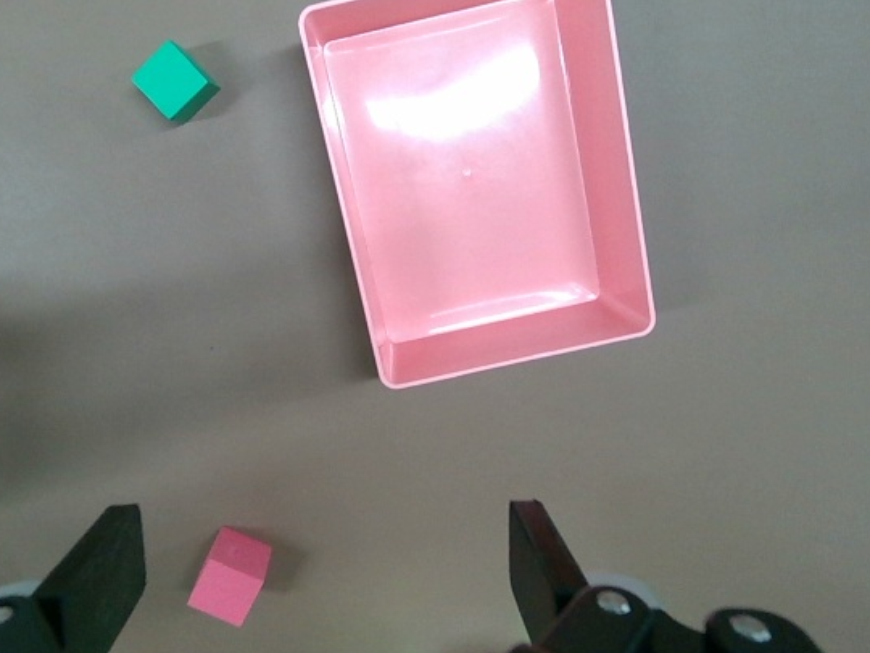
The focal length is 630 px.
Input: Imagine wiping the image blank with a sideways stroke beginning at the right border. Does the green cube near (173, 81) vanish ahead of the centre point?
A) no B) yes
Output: A) no
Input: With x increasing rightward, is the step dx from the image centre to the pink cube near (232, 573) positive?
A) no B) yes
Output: A) no
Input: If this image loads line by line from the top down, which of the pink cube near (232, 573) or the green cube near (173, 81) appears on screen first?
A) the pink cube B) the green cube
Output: B) the green cube
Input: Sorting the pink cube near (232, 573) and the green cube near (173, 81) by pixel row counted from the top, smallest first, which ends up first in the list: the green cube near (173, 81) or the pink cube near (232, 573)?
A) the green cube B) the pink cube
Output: A) the green cube
